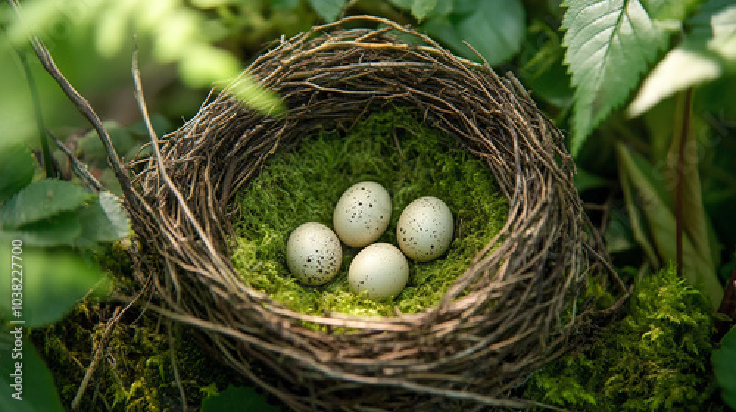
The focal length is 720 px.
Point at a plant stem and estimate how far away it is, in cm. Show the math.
Location: (680, 180)
Opposite edges: (677, 274), (688, 89)
Apparent span = sqrt((688 - 677)^2 + (274 - 89)^2) = 185 px
Physical span ≈ 5.6 cm
Distance = focal length * physical span / apparent span = 720 * 5.6 / 185 = 21.8 cm
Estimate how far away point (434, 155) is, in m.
0.249
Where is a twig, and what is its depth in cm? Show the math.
Location: (161, 158)
Opposite edges: (134, 46), (215, 258)
Apparent span = sqrt((215 - 134)^2 + (258 - 46)^2) = 227 px
Physical span ≈ 6.7 cm
Distance = focal length * physical span / apparent span = 720 * 6.7 / 227 = 21.3 cm
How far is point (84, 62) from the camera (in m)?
0.230
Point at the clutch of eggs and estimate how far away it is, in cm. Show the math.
Location: (364, 231)
Opposite edges: (287, 259), (452, 222)
Apparent span = sqrt((452 - 287)^2 + (259 - 222)^2) = 169 px
Physical span ≈ 5.6 cm
Distance = focal length * physical span / apparent span = 720 * 5.6 / 169 = 23.9 cm
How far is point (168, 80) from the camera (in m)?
0.279
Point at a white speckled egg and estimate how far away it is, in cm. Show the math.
Location: (362, 214)
Opposite edges: (345, 243), (379, 184)
Apparent span = sqrt((379 - 345)^2 + (243 - 184)^2) = 68 px
Physical span ≈ 2.3 cm
Distance = focal length * physical span / apparent span = 720 * 2.3 / 68 = 24.4 cm
